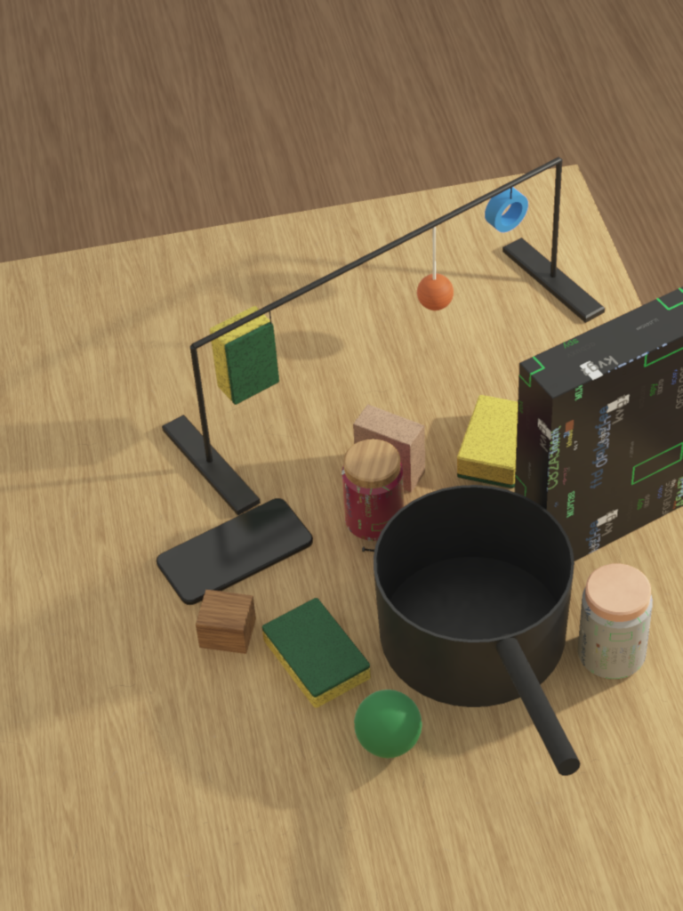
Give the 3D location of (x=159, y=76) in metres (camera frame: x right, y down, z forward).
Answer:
(-0.400, -0.834, 4.141)

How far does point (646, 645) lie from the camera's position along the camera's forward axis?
1.905 metres

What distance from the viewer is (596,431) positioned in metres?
1.873

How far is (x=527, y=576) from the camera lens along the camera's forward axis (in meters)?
2.001

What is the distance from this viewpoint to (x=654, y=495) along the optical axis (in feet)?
6.600

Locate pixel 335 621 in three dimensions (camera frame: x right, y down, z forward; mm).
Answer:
(-6, 171, 1946)

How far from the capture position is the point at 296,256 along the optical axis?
7.734 feet

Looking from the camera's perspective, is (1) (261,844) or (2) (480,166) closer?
(1) (261,844)

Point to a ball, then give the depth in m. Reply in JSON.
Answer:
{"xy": [388, 723], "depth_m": 1.817}

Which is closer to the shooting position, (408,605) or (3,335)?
(408,605)

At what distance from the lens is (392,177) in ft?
12.722

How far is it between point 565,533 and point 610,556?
5.60 inches

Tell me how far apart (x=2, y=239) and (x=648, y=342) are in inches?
87.45

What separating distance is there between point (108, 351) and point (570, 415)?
2.189 feet

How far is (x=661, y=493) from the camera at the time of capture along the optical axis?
201.7 cm

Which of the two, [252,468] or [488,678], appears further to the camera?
[252,468]

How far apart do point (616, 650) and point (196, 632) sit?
17.27 inches

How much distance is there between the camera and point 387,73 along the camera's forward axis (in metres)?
4.111
